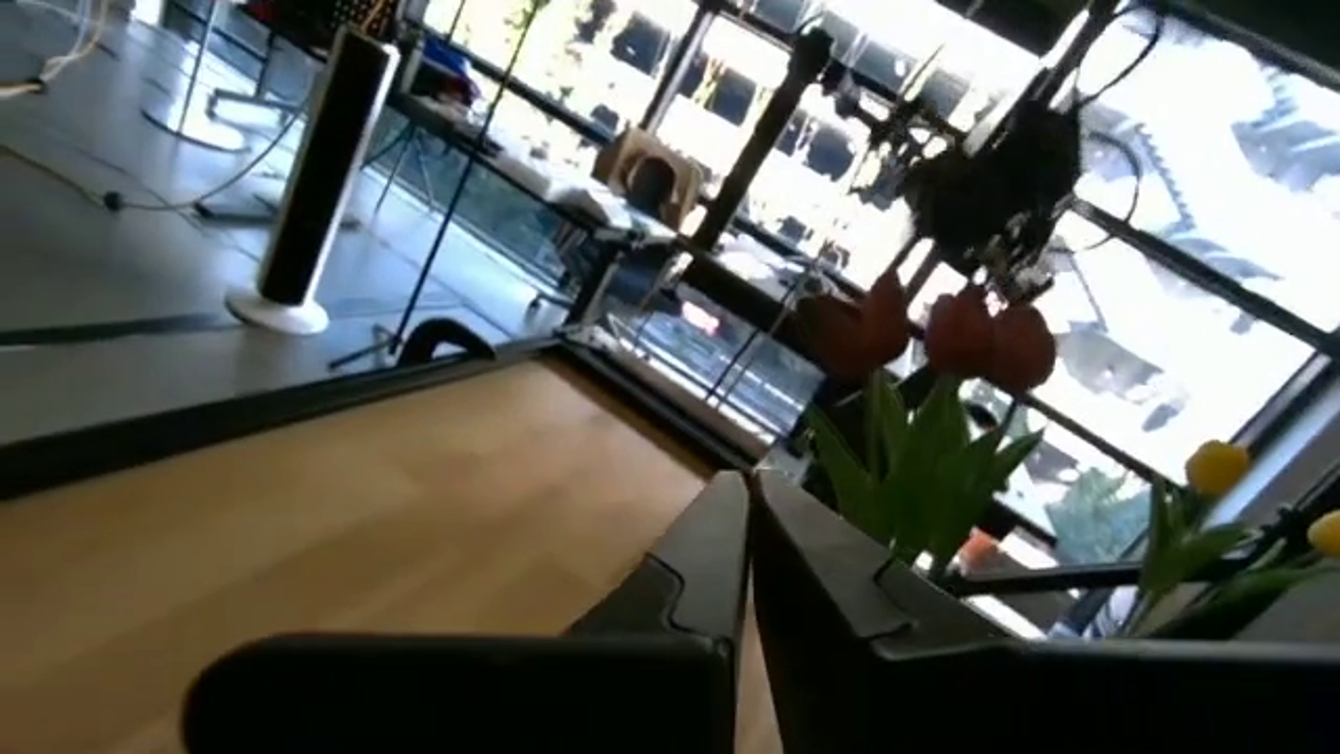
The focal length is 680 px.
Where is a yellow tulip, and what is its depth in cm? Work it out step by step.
Position in the image: (1221, 461)
Edge pixels: (1194, 488), (1236, 447)
Apparent size = √((1236 − 1194)² + (488 − 447)²) = 59 px
True size ≈ 4.7 cm
Distance from the camera = focal length × true size / apparent size = 680 × 4.7 / 59 = 54.2 cm
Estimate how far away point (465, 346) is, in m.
0.693
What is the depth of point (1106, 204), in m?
3.100
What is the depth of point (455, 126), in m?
2.200
